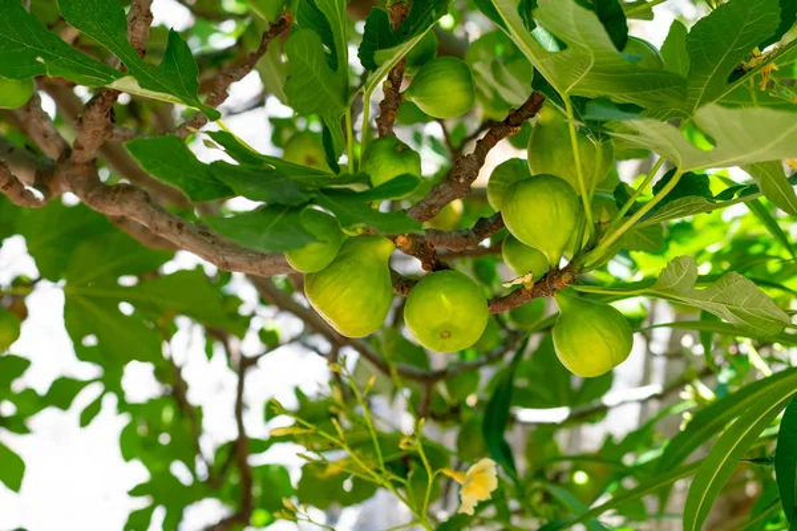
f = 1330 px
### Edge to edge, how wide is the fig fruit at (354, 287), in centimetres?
3.9 cm

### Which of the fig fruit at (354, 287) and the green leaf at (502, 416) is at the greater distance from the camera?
The green leaf

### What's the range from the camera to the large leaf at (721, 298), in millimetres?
596 mm

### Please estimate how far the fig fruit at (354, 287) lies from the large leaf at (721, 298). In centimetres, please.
16.5 cm

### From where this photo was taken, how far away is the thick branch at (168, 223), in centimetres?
75.6 cm

